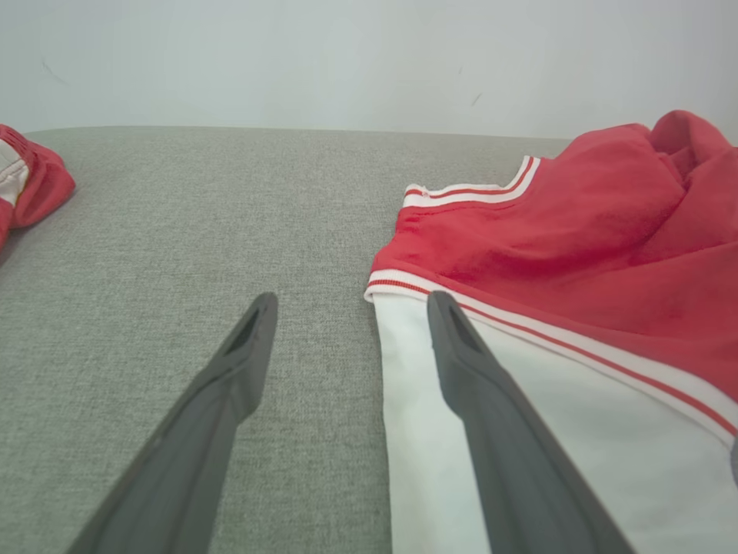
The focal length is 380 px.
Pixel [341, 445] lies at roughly 0.14 m from the camera.
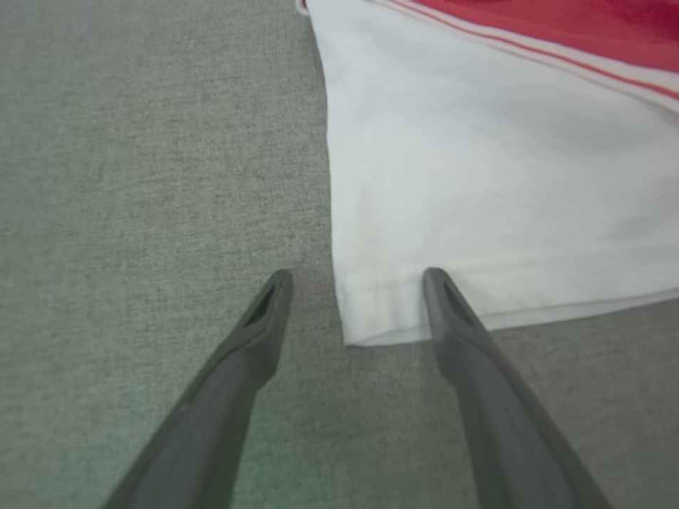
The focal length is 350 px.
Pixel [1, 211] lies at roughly 0.12 m from the camera.
